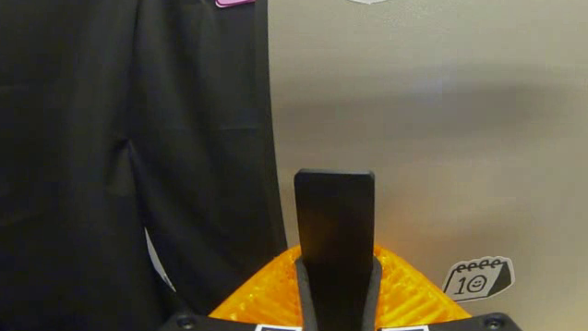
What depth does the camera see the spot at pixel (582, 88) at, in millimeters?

80 millimeters.

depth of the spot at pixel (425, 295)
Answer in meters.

0.091 meters.

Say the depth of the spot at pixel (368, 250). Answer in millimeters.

105 millimeters.

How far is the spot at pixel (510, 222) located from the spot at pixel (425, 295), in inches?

2.6 inches.

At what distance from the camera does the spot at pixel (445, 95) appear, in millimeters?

107 millimeters.

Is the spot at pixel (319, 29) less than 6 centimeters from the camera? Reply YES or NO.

NO.

